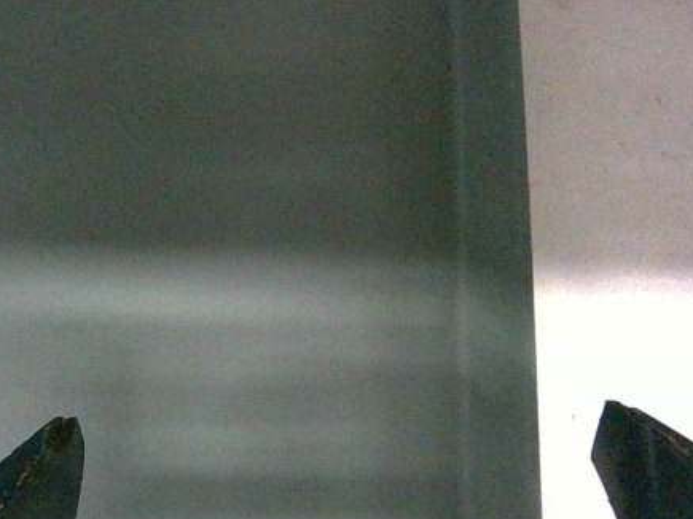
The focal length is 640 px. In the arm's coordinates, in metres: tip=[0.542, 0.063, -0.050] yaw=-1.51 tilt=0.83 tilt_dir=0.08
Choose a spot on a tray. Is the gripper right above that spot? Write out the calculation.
Tray: pixel (155, 136)
Spot straight below the gripper: (328, 445)
Error right in the image ≈ -0.038 m
Error up in the image ≈ 0.064 m
Image right, in the arm's axes = (cos(yaw), sin(yaw)) = (cos(-1.51), sin(-1.51)) = (0.061, -0.998)
Image up, in the arm's axes = (-sin(yaw), cos(yaw)) = (0.998, 0.061)
Move = error right × image right + error up × image up = -0.038 × (0.061, -0.998) + 0.064 × (0.998, 0.061) = (0.062, 0.042) m
New position = tip + move = (0.542, 0.063) + (0.062, 0.042) = (0.604, 0.105) m
Distance to move = √(0.062² + 0.042²) = 0.075 m
Lined up (within 0.02 m)? 0.075 ≥ 0.02, so no
